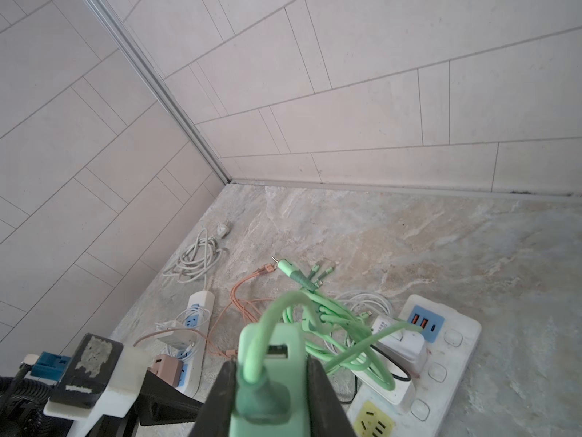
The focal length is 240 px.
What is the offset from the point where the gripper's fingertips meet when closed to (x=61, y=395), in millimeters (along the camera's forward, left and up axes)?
(41, 131, -43)

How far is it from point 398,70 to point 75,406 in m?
0.50

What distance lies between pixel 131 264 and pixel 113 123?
375 mm

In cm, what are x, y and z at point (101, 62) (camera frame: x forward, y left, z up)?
(60.7, 48.1, 36.8)

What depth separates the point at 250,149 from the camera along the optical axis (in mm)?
726

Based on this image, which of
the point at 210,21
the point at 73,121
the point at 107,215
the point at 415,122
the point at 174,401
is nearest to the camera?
the point at 174,401

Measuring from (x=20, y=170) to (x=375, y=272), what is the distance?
2.563 feet

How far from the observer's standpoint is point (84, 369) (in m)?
0.14

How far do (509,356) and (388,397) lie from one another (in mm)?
160

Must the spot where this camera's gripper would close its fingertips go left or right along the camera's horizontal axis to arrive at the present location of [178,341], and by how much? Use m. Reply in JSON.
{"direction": "left", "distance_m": 0.195}

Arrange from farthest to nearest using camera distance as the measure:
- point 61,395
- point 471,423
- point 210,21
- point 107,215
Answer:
1. point 107,215
2. point 210,21
3. point 471,423
4. point 61,395

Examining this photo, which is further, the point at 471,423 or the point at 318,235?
the point at 318,235

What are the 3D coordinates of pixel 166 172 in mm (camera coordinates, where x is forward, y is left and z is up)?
(754, 398, 135)

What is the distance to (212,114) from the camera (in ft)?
2.27

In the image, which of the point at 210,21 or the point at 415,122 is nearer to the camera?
the point at 415,122

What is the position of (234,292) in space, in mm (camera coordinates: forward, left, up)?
(488, 119, -144)

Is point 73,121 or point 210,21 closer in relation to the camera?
point 210,21

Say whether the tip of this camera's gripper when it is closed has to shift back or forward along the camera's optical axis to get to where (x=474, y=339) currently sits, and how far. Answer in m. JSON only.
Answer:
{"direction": "forward", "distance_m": 0.195}

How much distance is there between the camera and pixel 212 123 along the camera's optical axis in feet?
2.37

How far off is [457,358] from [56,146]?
33.73 inches

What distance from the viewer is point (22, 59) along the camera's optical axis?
0.51 metres

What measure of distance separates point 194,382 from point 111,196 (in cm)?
52.7

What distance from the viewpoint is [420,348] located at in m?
0.25

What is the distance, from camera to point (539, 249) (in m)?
0.34

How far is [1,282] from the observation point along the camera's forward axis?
1.634 ft

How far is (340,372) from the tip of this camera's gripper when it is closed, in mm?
301

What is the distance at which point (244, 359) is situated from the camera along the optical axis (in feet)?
0.27
